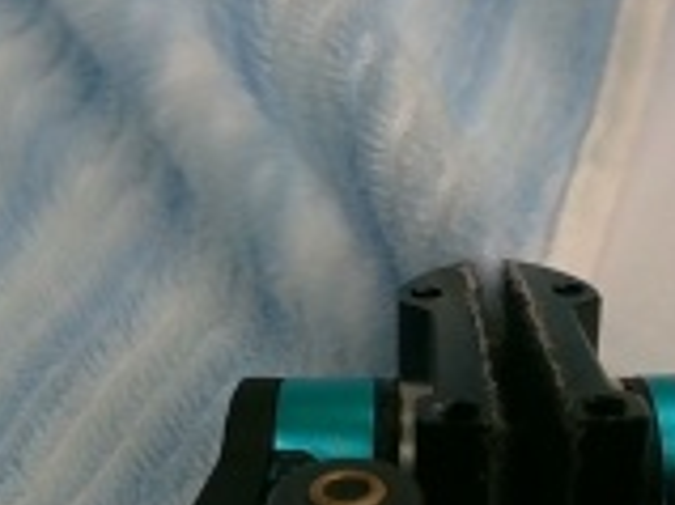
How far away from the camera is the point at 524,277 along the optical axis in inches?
3.69

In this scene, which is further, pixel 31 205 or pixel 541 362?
pixel 31 205

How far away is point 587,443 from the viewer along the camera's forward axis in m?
0.071

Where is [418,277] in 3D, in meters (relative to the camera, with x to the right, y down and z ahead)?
(0.009, 0.003, 0.097)

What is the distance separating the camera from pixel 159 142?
0.385ft

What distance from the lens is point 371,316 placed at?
10.2 cm

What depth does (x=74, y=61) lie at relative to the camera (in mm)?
127

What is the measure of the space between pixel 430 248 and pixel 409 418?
1.20 inches

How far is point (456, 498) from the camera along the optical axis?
0.243ft

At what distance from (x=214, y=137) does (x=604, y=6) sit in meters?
0.060

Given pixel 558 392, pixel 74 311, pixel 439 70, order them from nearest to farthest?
1. pixel 558 392
2. pixel 74 311
3. pixel 439 70

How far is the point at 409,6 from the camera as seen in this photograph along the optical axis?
13.9cm

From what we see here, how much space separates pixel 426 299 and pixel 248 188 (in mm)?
29

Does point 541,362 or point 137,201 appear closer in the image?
point 541,362

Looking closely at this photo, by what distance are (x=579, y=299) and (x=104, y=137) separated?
2.52 inches

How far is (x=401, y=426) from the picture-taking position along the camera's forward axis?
77mm

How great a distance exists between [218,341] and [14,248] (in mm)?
27

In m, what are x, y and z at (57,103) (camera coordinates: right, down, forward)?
(-0.036, -0.019, 0.122)

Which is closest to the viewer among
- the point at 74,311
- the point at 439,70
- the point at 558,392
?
the point at 558,392

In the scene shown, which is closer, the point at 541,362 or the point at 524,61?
the point at 541,362

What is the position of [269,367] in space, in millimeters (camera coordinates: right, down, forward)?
(-7, 13, 101)

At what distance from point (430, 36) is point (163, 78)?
0.129 ft

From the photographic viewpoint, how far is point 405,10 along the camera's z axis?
0.453 feet
